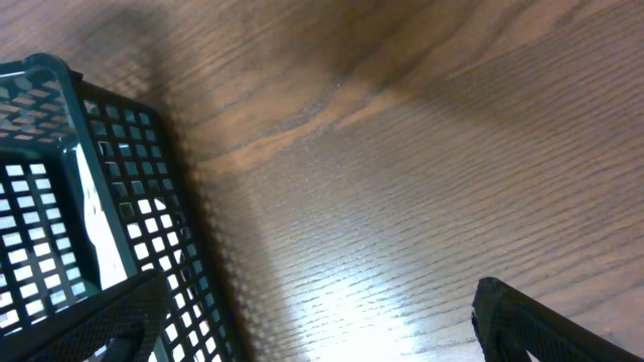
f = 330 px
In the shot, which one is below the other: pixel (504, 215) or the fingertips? the fingertips
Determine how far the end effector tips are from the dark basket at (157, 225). 14.4 centimetres
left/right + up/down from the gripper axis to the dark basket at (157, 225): 10.0 centimetres to the left / 3.8 centimetres down
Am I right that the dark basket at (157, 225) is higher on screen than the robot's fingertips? yes
